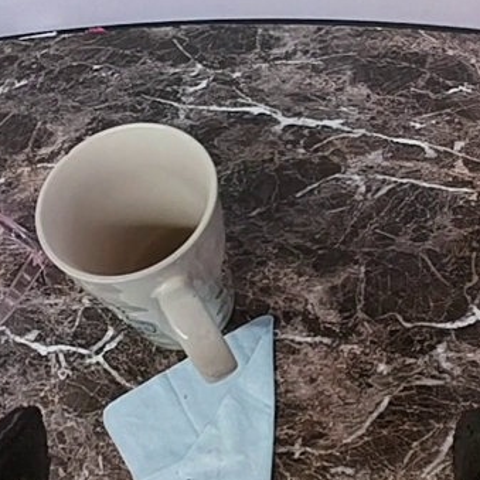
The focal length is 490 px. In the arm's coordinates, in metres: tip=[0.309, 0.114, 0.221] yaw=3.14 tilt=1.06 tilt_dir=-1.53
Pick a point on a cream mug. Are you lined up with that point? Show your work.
Cream mug: pixel (128, 210)
Spot straight below the gripper: (281, 477)
Gap right in the image: about -0.083 m
Gap up in the image: about 0.144 m
Image right, in the arm's axes = (cos(yaw), sin(yaw)) = (cos(3.14), sin(3.14)) = (-1.000, 0.002)
Image up, in the arm's axes = (-sin(yaw), cos(yaw)) = (-0.002, -1.000)
Move = gap right * image right + gap up * image up = -0.083 * (-1.000, 0.002) + 0.144 * (-0.002, -1.000) = (0.083, -0.144) m
New position = tip + move = (0.309, 0.114) + (0.083, -0.144) = (0.392, -0.030) m
Distance to move = sqrt(0.083^2 + (-0.144)^2) = 0.166 m
Lined up (within 0.02 m)? 0.166 >= 0.02, so no
